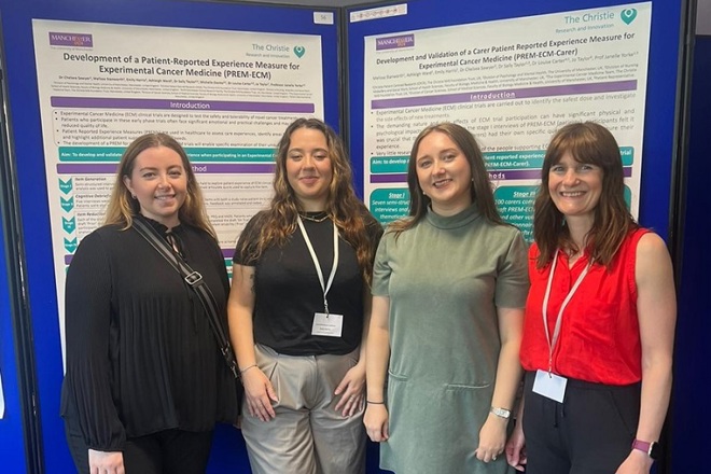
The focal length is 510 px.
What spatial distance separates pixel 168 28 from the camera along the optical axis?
2.02 m

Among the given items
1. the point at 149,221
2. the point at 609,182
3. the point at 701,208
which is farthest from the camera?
the point at 701,208

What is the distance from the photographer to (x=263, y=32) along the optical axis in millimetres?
2104

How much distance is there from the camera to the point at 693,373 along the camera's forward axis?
2.08m

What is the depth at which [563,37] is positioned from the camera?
1.79 meters

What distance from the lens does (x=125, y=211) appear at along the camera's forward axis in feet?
5.35

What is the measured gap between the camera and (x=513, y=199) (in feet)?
6.36

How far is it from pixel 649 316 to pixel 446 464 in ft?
2.44

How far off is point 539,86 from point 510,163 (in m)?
0.29

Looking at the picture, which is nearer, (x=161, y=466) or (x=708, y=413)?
(x=161, y=466)

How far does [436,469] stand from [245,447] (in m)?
1.03

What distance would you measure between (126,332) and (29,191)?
2.77 feet

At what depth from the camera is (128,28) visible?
199 centimetres

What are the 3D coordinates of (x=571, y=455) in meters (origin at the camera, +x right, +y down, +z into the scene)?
(0.58, 0.59, 1.37)

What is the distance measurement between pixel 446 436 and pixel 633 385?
0.56 m

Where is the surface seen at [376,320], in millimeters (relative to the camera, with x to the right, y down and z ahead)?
(71, 281, 1720)

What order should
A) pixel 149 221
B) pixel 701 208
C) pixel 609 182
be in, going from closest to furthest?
pixel 609 182, pixel 149 221, pixel 701 208

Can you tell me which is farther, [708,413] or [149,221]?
[708,413]

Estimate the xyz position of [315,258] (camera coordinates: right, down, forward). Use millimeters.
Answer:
(-138, 72, 1748)

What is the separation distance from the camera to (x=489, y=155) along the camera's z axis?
1961 mm

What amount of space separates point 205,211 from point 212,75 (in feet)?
1.88

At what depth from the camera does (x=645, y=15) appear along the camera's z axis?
5.52 feet
